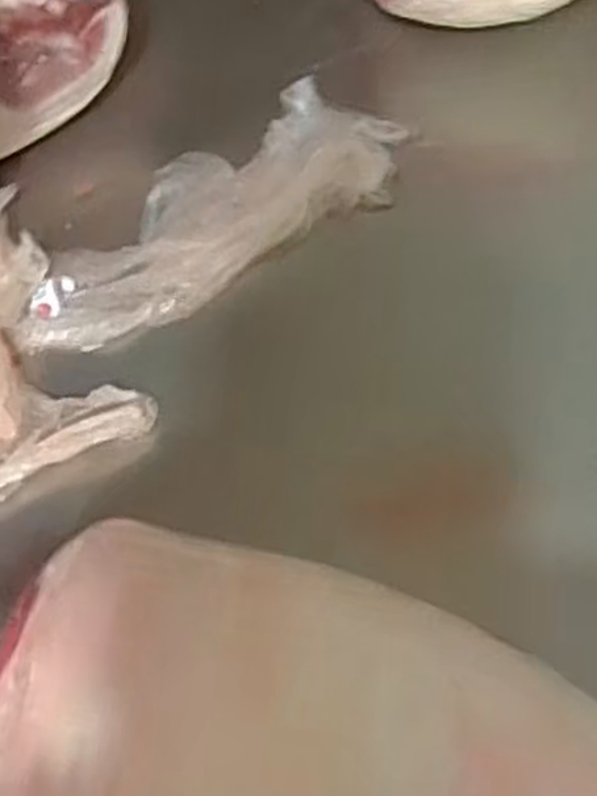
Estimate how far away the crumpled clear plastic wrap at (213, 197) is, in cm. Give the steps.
Edge pixels: (15, 338), (400, 126)
Actual size: about 37.5 cm
Size in pixels = sqrt((400 - 15)^2 + (338 - 126)^2) = 440 px
Focal length: about 980 px
Distance from the camera = focal length * actual size / size in pixels = 980 * 37.5 / 440 = 83.5 cm
